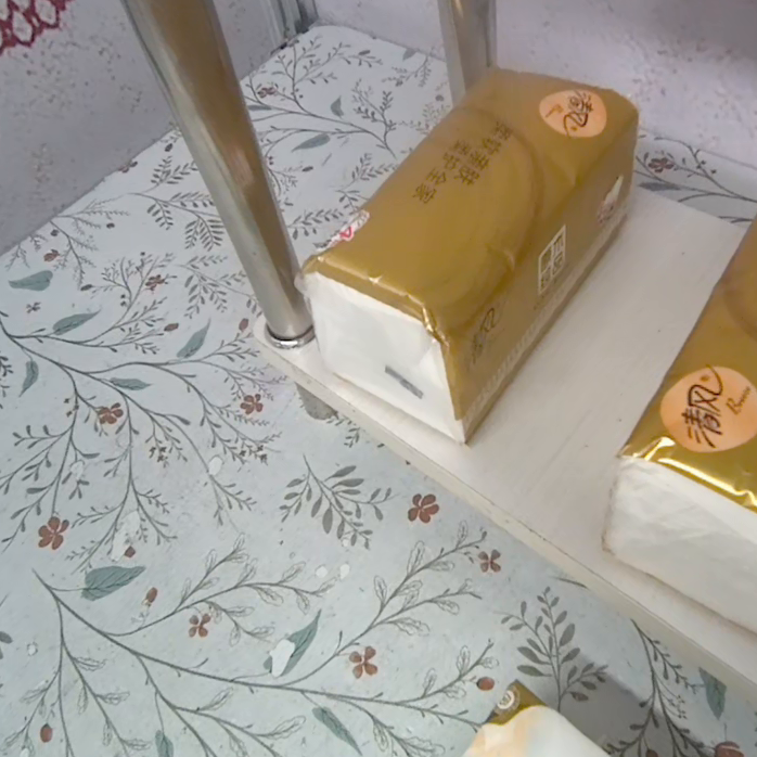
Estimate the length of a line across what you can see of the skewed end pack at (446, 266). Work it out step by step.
Physical size ~ 16.3 cm
Opposite edges: (361, 387), (577, 84)
Apparent size = sqrt((577 - 361)**2 + (387 - 84)**2) = 372 px
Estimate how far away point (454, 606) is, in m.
0.36
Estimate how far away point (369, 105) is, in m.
0.61
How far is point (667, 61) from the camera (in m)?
0.52
